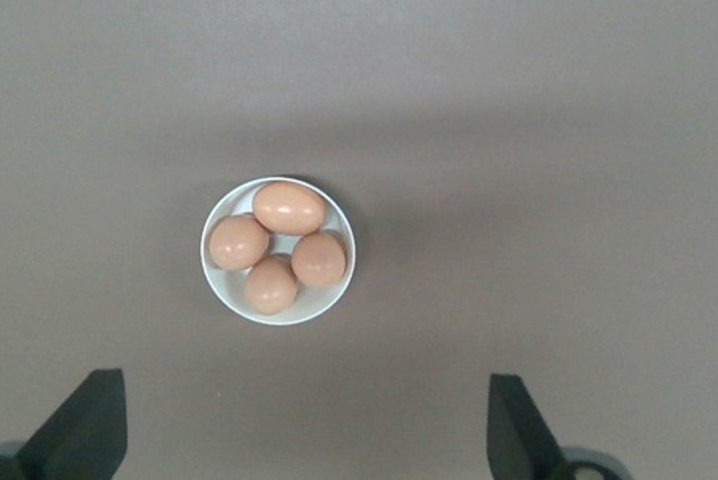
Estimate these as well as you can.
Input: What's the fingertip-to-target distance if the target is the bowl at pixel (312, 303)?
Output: 326 mm.
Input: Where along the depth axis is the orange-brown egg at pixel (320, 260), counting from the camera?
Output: 471 mm.
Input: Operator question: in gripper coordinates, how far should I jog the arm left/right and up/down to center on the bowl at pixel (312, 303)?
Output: 19 mm left, then 87 mm down.
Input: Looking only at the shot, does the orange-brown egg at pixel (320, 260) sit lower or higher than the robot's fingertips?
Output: Higher.
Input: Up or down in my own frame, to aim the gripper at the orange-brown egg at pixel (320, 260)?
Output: Down.
